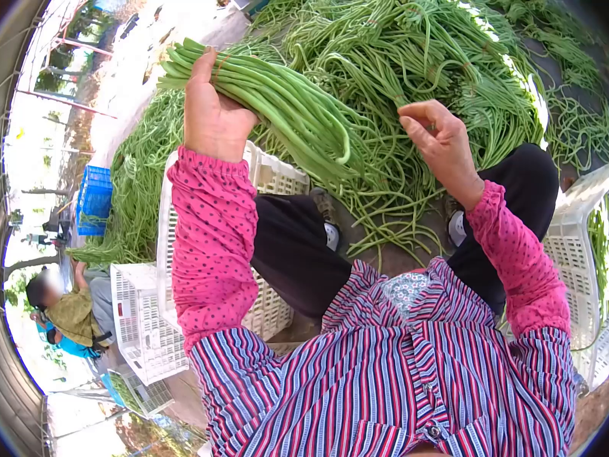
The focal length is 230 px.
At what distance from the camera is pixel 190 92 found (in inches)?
6.61

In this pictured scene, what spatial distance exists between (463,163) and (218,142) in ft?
0.802

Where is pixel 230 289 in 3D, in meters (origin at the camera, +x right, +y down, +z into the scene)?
(-0.093, 0.078, 0.281)

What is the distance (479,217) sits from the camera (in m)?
0.211

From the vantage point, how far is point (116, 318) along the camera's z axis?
0.975 m

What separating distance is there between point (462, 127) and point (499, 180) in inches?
7.00

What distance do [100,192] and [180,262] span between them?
209.8cm

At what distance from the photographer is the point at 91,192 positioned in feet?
4.605

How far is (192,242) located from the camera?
219 millimetres

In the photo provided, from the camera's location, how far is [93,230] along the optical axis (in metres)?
1.624

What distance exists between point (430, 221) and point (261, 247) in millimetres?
556

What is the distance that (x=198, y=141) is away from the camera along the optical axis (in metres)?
0.178

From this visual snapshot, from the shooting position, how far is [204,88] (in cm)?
17.4

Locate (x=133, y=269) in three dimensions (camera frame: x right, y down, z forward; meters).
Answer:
(-0.918, 0.218, 0.997)

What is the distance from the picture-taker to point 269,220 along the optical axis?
39.2 cm

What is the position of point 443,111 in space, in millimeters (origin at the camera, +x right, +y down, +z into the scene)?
(154, -129, 202)

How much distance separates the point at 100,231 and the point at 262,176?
7.326ft

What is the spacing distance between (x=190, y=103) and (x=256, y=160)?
362 mm
